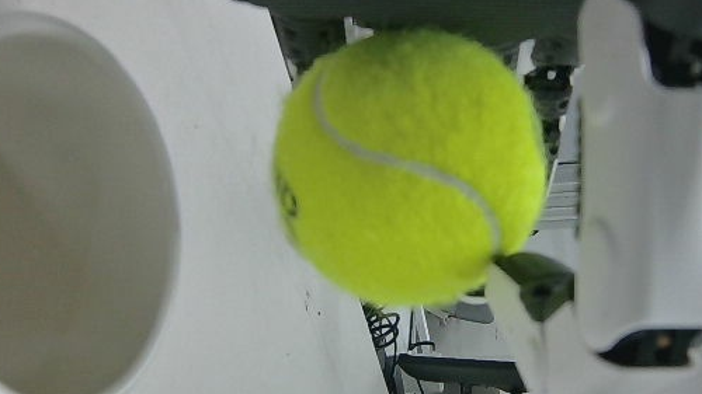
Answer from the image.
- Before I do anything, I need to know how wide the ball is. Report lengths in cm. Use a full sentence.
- The span of the ball from edge to edge is 4.8 cm.
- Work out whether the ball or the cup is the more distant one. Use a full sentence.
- Between the ball and the cup, the greater distance from the camera belongs to the cup.
